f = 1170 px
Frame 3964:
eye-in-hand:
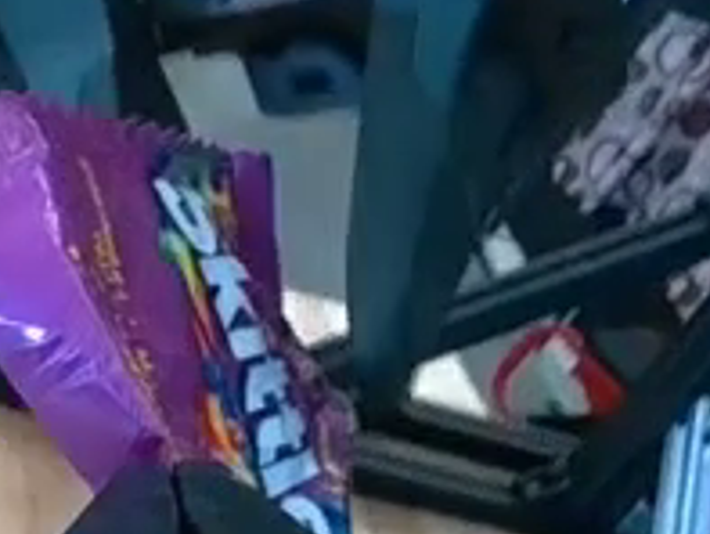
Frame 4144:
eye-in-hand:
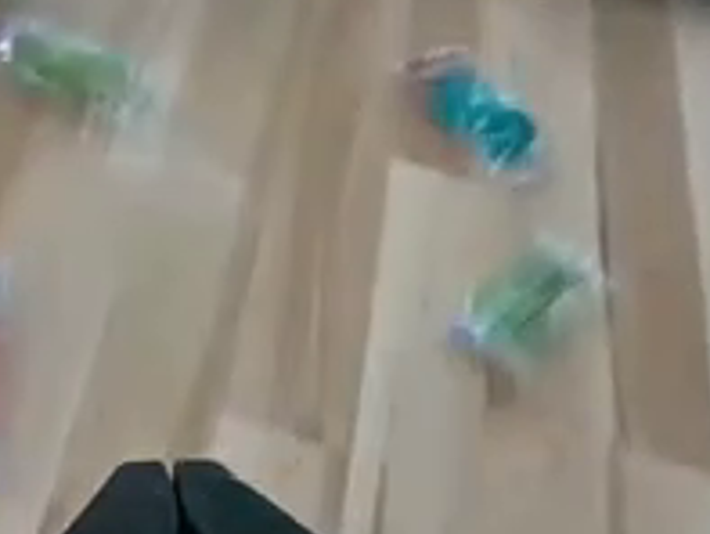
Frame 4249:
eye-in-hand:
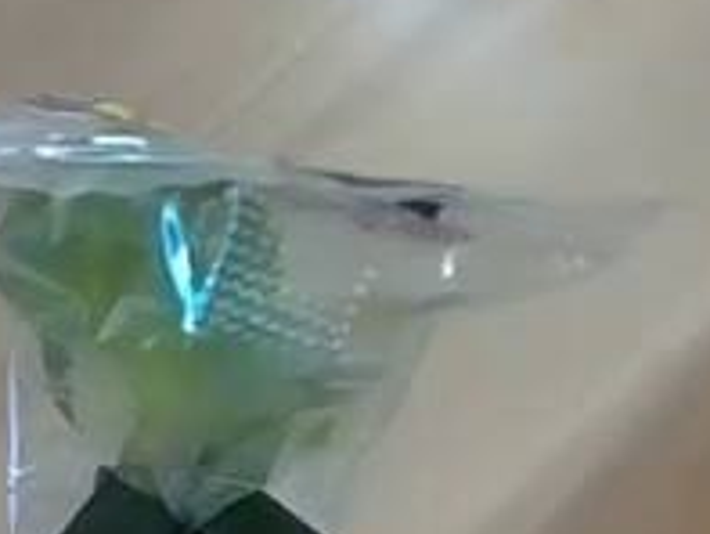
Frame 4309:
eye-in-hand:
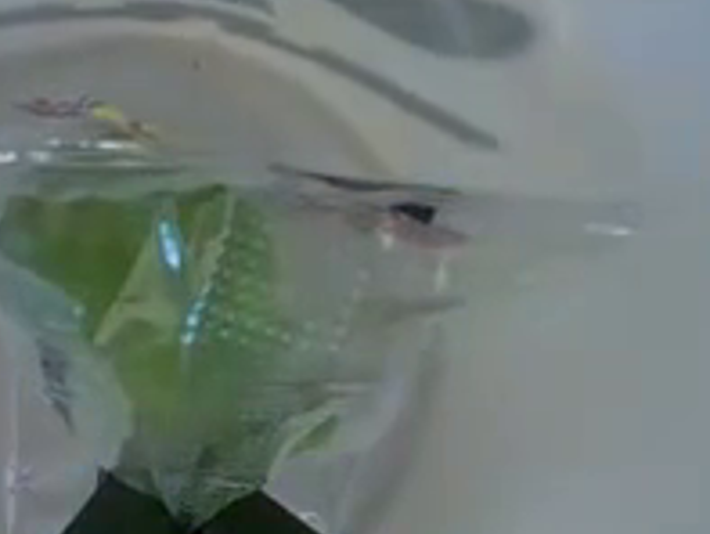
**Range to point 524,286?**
20.4 cm

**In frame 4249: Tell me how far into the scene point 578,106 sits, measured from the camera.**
20.0 cm

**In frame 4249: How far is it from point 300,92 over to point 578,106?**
4.5 cm

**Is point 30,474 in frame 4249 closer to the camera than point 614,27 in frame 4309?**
no

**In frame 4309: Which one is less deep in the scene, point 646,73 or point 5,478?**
point 646,73

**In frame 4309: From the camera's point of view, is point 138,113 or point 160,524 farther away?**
point 138,113

